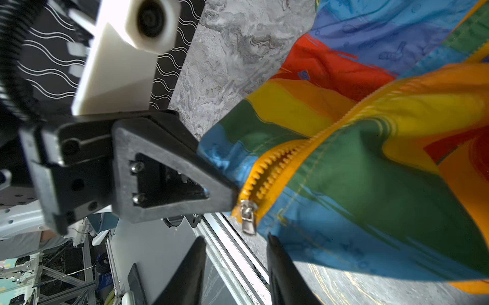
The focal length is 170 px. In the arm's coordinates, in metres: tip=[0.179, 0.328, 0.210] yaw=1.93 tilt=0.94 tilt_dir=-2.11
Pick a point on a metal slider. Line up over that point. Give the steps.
Metal slider: at (248, 206)
Where the gripper would land: (323, 210)
Gap right in the image ~ 0.009 m (as if seen from straight overhead; perspective puts the point's pixel left of the landing spot)
Gap up in the image ~ 0.020 m
Image right, in the arm's axes = (cos(yaw), sin(yaw)) = (cos(1.93), sin(1.93)) = (-0.352, 0.936)
Image up, in the arm's axes = (-sin(yaw), cos(yaw)) = (-0.936, -0.352)
Move = gap right * image right + gap up * image up = 0.009 * (-0.352, 0.936) + 0.020 * (-0.936, -0.352) = (-0.022, 0.001) m
New position = tip + move = (0.179, 0.328) + (-0.022, 0.001) = (0.157, 0.329) m
Distance to move = sqrt((-0.022)**2 + 0.001**2) = 0.022 m
Lined up before moving (within 0.02 m)? 0.022 >= 0.02, so no
